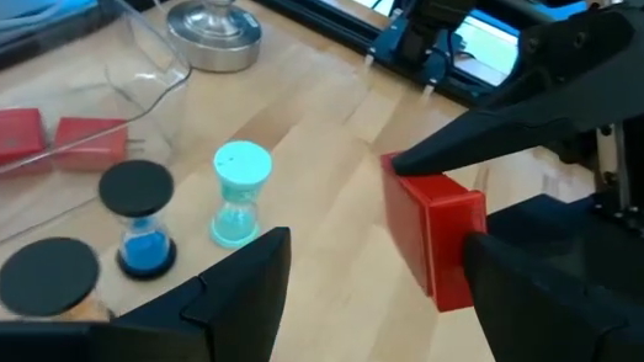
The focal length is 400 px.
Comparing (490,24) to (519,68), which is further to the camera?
(490,24)

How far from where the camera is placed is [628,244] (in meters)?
0.128

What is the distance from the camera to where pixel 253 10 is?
662 mm

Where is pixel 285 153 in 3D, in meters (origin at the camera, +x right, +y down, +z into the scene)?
(-0.042, -0.032, 0.465)

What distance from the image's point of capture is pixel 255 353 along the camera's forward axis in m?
0.079

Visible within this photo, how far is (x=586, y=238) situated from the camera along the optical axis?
132mm

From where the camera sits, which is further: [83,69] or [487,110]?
[83,69]

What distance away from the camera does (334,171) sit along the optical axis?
46.5 cm

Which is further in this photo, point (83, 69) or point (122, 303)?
point (83, 69)

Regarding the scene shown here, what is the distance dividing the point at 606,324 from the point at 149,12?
2.150ft

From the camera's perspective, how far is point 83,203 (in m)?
0.363

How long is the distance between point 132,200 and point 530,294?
9.89 inches

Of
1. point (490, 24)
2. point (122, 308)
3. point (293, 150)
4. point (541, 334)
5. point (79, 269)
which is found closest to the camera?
point (541, 334)

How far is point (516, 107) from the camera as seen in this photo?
0.397 ft

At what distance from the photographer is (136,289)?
1.067 feet

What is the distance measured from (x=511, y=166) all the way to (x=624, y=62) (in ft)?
1.580

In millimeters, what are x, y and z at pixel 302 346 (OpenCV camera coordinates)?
(-16, 134, 325)

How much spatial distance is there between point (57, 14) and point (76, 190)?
0.898 ft

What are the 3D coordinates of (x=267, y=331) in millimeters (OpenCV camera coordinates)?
(-12, 32, 87)

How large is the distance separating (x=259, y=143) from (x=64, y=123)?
7.43 inches

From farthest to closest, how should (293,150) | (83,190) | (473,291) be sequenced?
(293,150) → (83,190) → (473,291)

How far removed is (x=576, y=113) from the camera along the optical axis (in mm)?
117

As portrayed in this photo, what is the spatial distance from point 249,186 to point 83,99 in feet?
0.879
